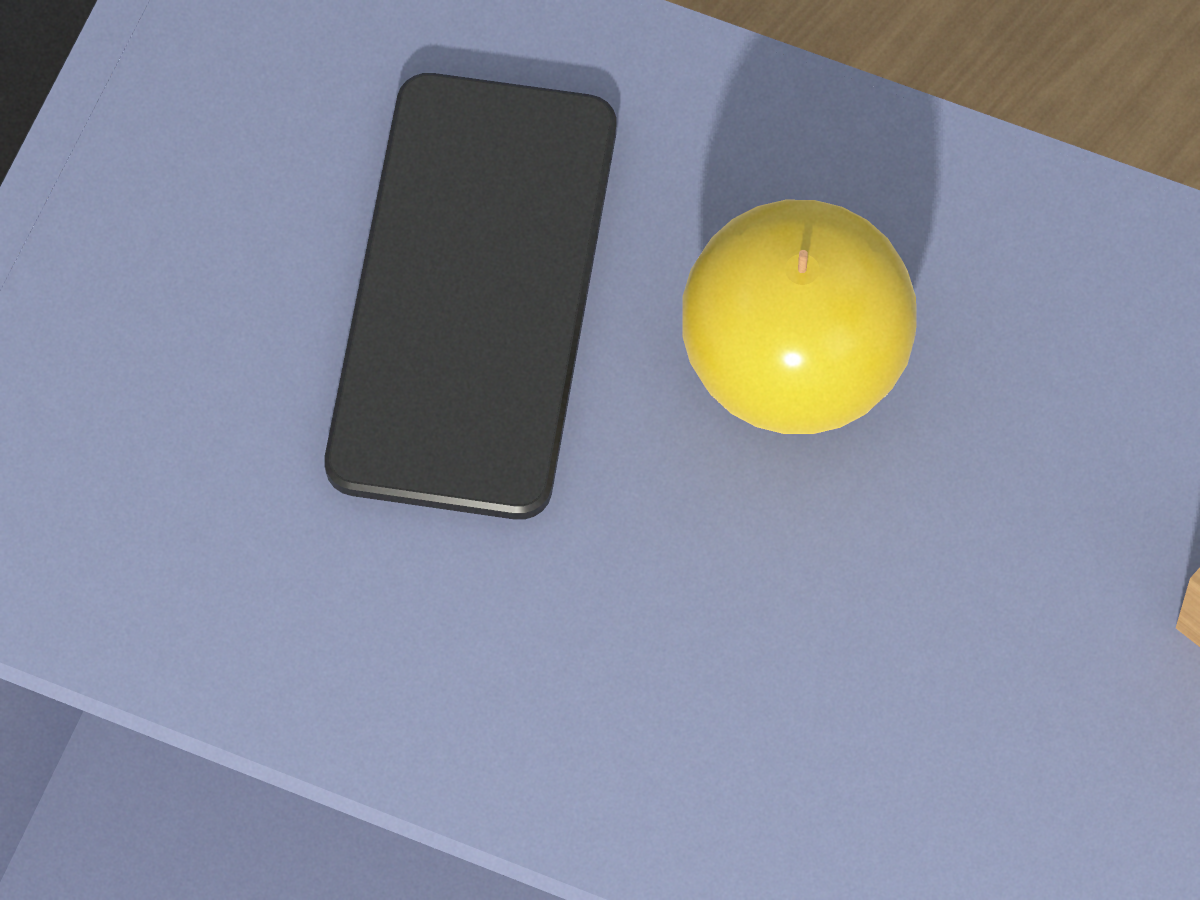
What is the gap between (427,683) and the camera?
1.318 meters

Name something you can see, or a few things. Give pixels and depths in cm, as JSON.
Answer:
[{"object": "phone", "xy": [472, 297], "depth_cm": 135.9}]

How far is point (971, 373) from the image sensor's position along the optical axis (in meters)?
1.356

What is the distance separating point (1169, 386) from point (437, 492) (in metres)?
0.222

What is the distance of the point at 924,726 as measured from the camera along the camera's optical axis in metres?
1.311

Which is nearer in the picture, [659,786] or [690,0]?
[659,786]

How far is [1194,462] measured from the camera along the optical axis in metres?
1.344

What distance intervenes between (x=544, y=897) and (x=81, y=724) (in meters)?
0.182

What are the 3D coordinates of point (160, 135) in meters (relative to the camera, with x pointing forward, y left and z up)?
(1.392, 0.136, 0.097)

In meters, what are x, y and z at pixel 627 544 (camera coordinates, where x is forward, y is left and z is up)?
(1.335, -0.008, -0.028)

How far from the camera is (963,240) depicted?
4.508 feet

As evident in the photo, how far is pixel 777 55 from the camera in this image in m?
1.400

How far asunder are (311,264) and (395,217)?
3.0 cm

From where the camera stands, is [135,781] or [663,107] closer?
[663,107]

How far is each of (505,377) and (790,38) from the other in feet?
2.623

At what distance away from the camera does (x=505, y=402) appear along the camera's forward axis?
1.345 metres

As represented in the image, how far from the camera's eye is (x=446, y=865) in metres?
1.618

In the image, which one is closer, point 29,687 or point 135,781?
point 29,687
